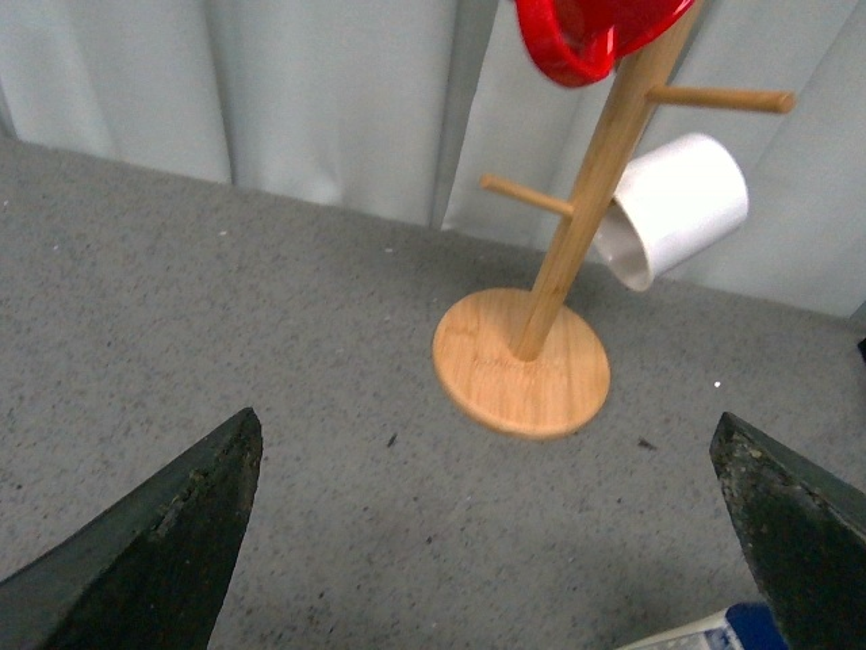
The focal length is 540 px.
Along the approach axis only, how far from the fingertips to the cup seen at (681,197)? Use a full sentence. The cup seen at (681,197) lies ahead of the gripper tips, along the gripper axis, by 20.1 centimetres.
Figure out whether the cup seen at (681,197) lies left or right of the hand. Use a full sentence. The cup seen at (681,197) lies to the gripper's right.
